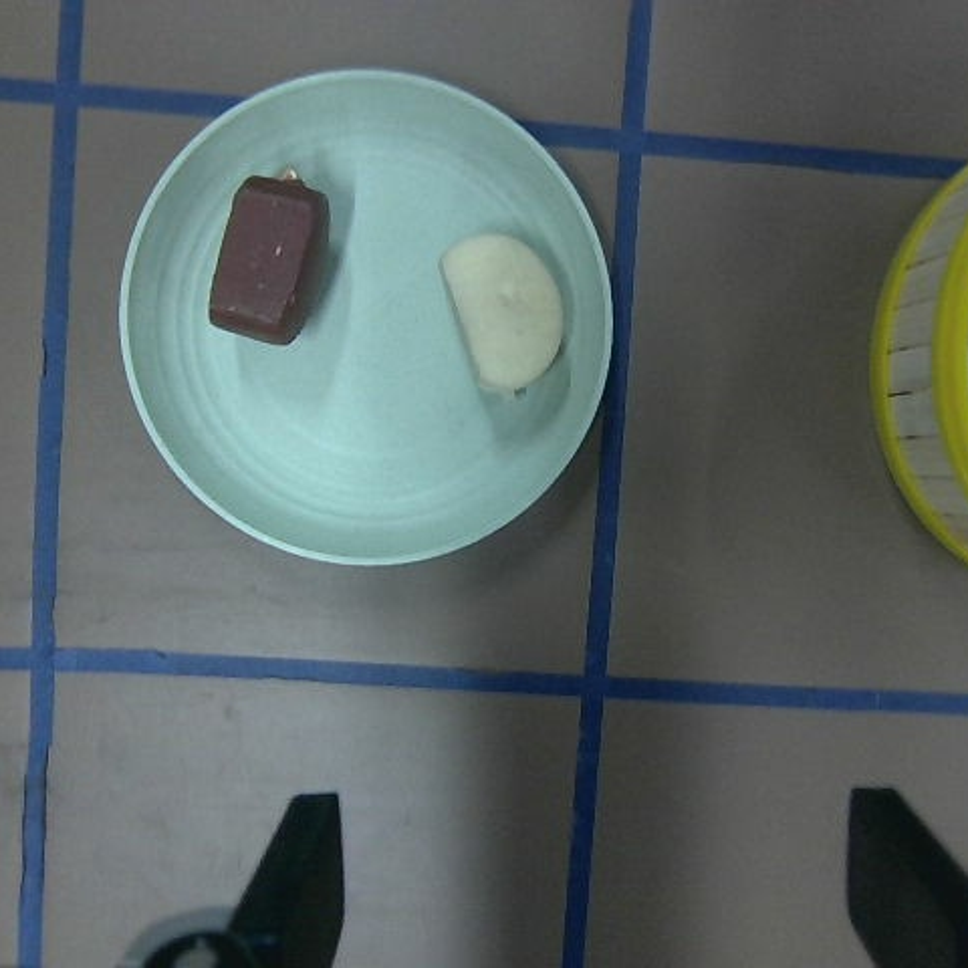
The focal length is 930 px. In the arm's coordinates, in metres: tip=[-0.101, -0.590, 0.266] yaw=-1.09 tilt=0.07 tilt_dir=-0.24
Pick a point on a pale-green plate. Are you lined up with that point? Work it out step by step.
Pale-green plate: at (353, 444)
Going straight down, the gripper lands at: (521, 585)
Offset right in the image ~ -0.071 m
Offset up in the image ~ 0.064 m
Image right, in the arm's axes = (cos(yaw), sin(yaw)) = (cos(-1.09), sin(-1.09)) = (0.462, -0.887)
Image up, in the arm's axes = (-sin(yaw), cos(yaw)) = (0.887, 0.462)
Move = offset right * image right + offset up * image up = -0.071 * (0.462, -0.887) + 0.064 * (0.887, 0.462) = (0.024, 0.093) m
Goal = tip + move = (-0.101, -0.590) + (0.024, 0.093) = (-0.077, -0.497) m
Distance to move = sqrt(0.024**2 + 0.093**2) = 0.096 m
Lined up (within 0.02 m)? 0.096 >= 0.02, so no
